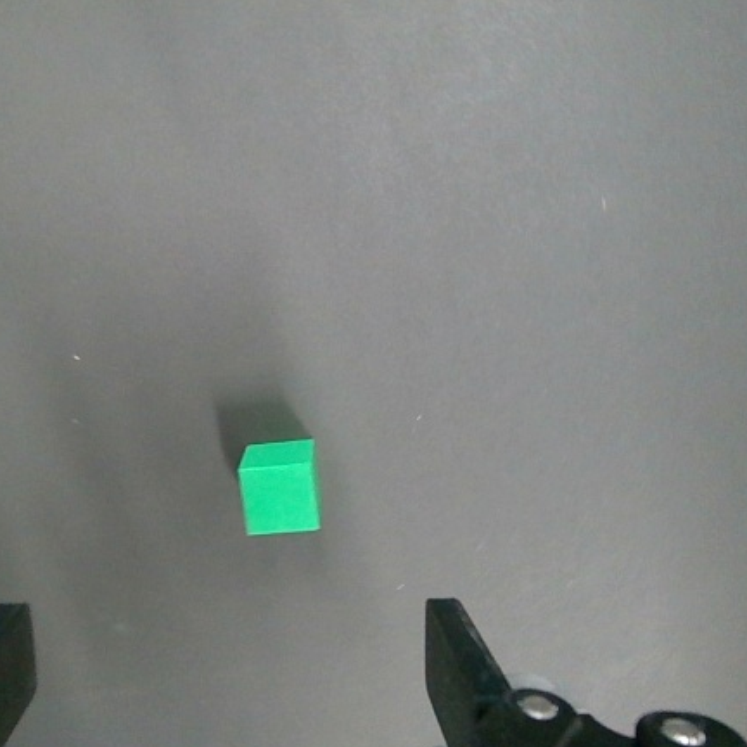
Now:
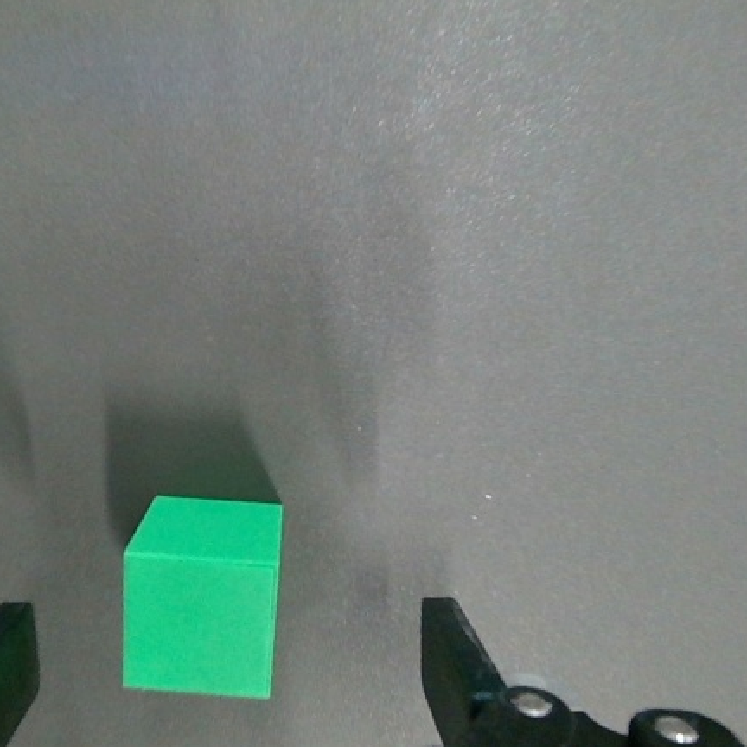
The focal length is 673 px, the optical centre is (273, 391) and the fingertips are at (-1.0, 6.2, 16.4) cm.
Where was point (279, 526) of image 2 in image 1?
[312, 448]
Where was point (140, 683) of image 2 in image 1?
[255, 531]
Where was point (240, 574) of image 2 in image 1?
[295, 470]
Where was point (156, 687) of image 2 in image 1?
[263, 532]
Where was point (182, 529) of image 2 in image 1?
[264, 456]
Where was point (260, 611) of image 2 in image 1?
[307, 486]
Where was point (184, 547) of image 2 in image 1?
[266, 463]
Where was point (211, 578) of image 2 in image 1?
[281, 474]
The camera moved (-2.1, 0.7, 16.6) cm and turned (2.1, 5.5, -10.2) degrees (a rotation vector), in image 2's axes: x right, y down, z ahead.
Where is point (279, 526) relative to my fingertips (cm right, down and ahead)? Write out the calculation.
Same point in image 1: (312, 448)
Lens distortion: small
Corrected for the turn = (312, 448) rotated by (-2.1, -5.5, 10.2) degrees = (235, 473)
Parallax in y = 473 - 526 = -53 px
Pixels from centre = 473 - 391 = 82 px
Depth = (focal length × move down - pixels from centre × move ahead) / parallax = (673 × 0.7 - 82 × 16.6) / (-53) = (471.1 - 1361.2) / (-53) = -890.1 / (-53) = 16.8 cm
Right of the camera = (x - centre x) × depth / focal length = (279 - 273) × 16.8 / 673 = 0.1 cm
Down from the camera = (y - centre y) × depth / focal length = (526 - 391) × 16.8 / 673 = 3.4 cm
Offset = (right, down, depth) - fingertips = (0.1, 3.4, 16.8) - (-1.0, 6.2, 16.4) = (1.1, -2.8, 0.4) cm
Is that point where the fingertips would close? no
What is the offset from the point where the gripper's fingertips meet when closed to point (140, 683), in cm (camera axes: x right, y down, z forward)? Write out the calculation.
Same point in image 1: (255, 531)
Lens distortion: small
Corrected for the turn = (255, 531) rotated by (-2.1, -5.5, 10.2) degrees = (163, 547)
Parallax in y = 547 - 683 = -136 px
Pixels from centre = 547 - 391 = 156 px
Depth = (focal length × move down - pixels from centre × move ahead) / parallax = (673 × 0.7 - 156 × 16.6) / (-136) = (471.1 - 2589.6) / (-136) = -2118.5 / (-136) = 15.6 cm
Right of the camera = (x - centre x) × depth / focal length = (140 - 273) × 15.6 / 673 = -3.1 cm
Down from the camera = (y - centre y) × depth / focal length = (683 - 391) × 15.6 / 673 = 6.8 cm
Offset = (right, down, depth) - fingertips = (-3.1, 6.8, 15.6) - (-1.0, 6.2, 16.4) = (-2.1, 0.6, -0.8) cm
Is that point where the fingertips would close? maybe
